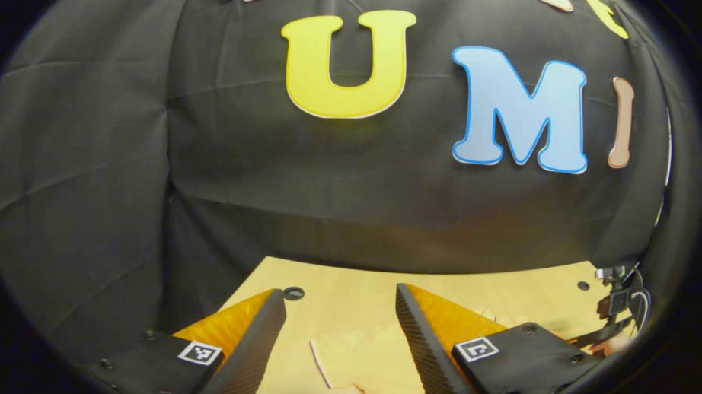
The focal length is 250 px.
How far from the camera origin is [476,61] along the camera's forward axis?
48.3 centimetres

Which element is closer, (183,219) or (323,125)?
(323,125)

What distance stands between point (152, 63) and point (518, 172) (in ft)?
4.160

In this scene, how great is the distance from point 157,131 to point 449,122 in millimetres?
951

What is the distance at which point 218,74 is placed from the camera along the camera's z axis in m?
0.597

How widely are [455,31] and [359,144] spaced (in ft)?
1.565

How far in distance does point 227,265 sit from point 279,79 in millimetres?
745

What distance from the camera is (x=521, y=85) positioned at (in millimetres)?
470

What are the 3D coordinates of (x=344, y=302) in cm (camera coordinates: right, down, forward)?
(-1.4, 30.9, 57.4)

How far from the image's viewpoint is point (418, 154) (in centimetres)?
59.5

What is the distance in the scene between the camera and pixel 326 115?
59.5cm

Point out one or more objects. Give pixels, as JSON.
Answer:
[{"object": "shirt", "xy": [362, 366]}]

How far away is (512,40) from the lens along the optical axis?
0.443 meters

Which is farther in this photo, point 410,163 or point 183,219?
point 183,219

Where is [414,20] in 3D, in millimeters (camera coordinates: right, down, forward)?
(190, -557, 497)

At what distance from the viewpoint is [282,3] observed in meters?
0.519

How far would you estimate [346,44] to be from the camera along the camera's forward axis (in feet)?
1.789
